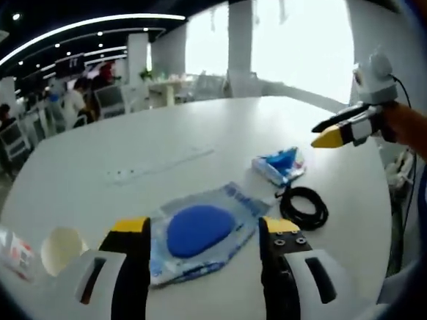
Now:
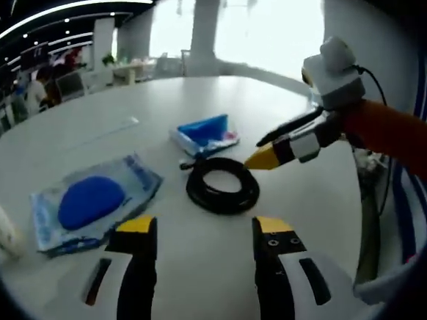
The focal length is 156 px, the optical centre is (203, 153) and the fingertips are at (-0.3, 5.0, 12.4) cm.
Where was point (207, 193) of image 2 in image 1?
[296, 216]
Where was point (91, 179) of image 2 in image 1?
[195, 208]
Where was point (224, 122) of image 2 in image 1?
[295, 153]
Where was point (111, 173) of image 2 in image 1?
[214, 202]
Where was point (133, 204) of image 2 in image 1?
[248, 229]
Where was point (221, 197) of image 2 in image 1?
[303, 219]
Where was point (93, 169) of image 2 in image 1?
[193, 199]
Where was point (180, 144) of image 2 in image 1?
[265, 175]
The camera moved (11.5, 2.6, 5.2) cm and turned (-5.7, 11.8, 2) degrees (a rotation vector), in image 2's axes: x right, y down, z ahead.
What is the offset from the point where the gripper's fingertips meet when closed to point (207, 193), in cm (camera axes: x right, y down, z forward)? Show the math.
Same point in image 1: (296, 216)
Lens distortion: too large to triangulate
Depth: about 20.8 cm
Right of the camera: about 0.6 cm
Down from the camera: about 5.5 cm
Offset = (right, down, depth) - fingertips = (0.6, 5.5, 20.8) - (-0.3, 5.0, 12.4) = (0.9, 0.5, 8.4) cm
Is that point where the fingertips would close? no
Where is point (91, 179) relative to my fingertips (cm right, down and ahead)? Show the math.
Same point in image 1: (195, 208)
Lens distortion: too large to triangulate
Depth: about 19.3 cm
Right of the camera: about -17.4 cm
Down from the camera: about 4.1 cm
Offset = (right, down, depth) - fingertips = (-17.4, 4.1, 19.3) - (-0.3, 5.0, 12.4) = (-17.1, -0.9, 6.9) cm
Is that point where the fingertips would close? no
